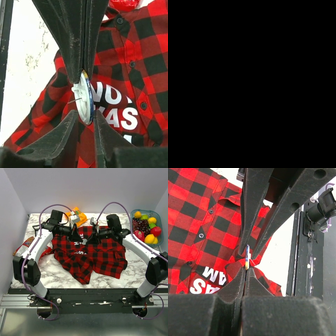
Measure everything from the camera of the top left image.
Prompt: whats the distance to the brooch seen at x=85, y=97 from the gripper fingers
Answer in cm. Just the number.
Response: 2.1

